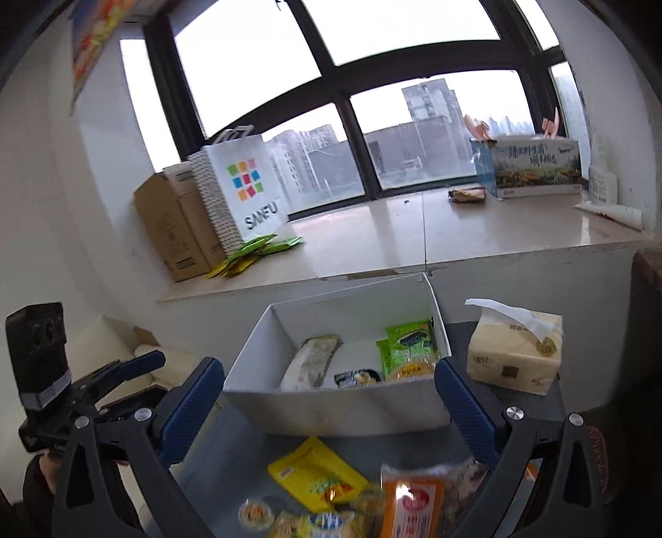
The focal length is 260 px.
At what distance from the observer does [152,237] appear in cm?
77.2

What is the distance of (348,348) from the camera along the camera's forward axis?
0.463 m

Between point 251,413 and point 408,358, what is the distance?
0.242m

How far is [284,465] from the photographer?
0.284 metres

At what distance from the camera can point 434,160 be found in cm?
76.6

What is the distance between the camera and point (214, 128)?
940 mm

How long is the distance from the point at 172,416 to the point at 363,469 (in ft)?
0.946

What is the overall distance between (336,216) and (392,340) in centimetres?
55.7

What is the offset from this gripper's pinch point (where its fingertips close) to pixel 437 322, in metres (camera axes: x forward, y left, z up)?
(0.185, -0.146, -0.011)

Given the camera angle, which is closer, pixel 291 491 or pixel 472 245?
pixel 291 491

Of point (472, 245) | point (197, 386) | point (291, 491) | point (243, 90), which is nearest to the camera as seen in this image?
point (197, 386)

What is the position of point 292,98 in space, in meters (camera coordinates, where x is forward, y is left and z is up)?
(0.763, 0.127, 0.707)

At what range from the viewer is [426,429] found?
0.907 feet

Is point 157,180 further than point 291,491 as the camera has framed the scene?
Yes

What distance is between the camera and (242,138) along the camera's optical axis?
77.8cm

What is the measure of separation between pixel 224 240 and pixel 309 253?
384mm

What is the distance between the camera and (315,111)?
0.794 meters

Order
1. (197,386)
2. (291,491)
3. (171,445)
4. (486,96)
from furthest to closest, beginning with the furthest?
1. (486,96)
2. (291,491)
3. (197,386)
4. (171,445)

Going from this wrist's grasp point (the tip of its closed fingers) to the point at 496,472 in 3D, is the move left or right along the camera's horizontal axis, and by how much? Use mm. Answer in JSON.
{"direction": "right", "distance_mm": 41}

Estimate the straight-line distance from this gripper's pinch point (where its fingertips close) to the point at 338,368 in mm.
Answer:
318

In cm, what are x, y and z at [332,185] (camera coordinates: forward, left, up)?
(95.1, -2.6, 39.9)

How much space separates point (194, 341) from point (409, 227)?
78.9cm

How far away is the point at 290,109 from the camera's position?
794mm

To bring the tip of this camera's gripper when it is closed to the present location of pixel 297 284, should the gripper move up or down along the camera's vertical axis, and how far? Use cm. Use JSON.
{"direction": "up", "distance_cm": 4.1}

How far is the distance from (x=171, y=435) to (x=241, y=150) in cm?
93.3

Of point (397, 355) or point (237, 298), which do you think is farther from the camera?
point (237, 298)

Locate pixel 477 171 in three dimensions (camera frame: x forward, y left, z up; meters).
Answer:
(0.654, -0.487, 0.370)
